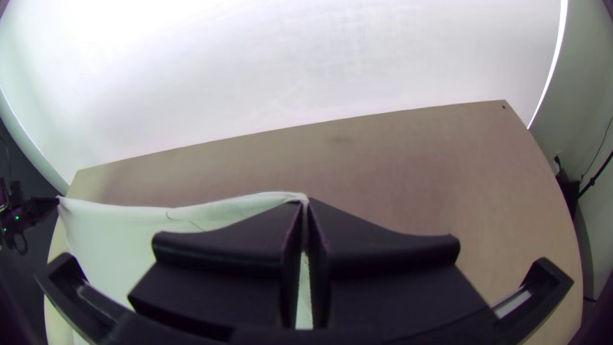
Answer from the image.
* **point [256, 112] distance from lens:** 0.333 meters
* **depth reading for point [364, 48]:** 0.264 meters
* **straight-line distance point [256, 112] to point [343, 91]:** 0.137 meters
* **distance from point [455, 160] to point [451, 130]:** 0.051 meters
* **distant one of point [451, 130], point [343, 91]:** point [343, 91]
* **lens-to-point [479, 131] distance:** 0.233 meters
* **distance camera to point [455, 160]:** 0.219 meters
